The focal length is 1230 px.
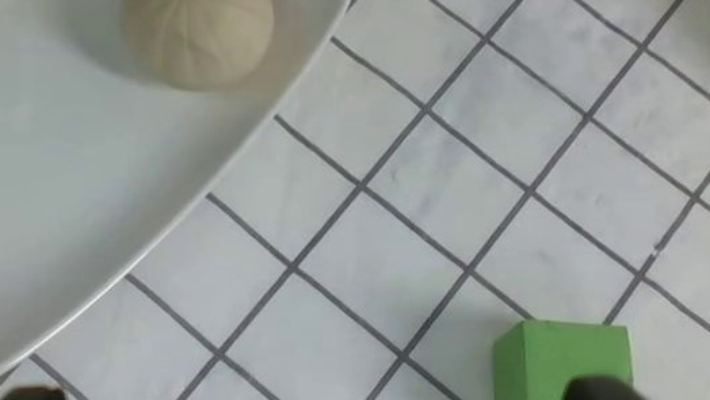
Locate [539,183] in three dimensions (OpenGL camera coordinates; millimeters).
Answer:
(67, 6, -452)

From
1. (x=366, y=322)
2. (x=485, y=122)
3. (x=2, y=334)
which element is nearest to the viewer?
(x=2, y=334)

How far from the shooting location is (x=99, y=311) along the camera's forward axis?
1.322ft

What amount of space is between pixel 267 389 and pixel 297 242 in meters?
0.053

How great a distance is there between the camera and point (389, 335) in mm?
419

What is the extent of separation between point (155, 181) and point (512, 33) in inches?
5.99

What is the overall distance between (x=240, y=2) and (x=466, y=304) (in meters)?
0.129

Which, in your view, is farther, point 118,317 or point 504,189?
point 504,189

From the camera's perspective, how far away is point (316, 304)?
0.418 metres

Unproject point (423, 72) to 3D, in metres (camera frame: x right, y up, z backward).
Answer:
(0.025, 0.048, -0.460)

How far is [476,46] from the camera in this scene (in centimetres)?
46.8

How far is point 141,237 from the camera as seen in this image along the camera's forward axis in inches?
15.66

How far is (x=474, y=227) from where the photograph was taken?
17.32 inches

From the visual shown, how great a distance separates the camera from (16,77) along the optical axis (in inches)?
16.58

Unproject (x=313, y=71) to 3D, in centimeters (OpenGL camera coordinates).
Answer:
(-1.5, 4.8, -45.1)

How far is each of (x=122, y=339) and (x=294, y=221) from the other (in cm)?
7.3

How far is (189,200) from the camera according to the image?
40.2cm

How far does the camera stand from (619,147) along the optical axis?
463mm

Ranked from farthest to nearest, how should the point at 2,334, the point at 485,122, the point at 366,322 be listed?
the point at 485,122 → the point at 366,322 → the point at 2,334

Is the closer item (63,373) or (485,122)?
(63,373)

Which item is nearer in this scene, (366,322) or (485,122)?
(366,322)

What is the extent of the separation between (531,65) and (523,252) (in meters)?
0.076
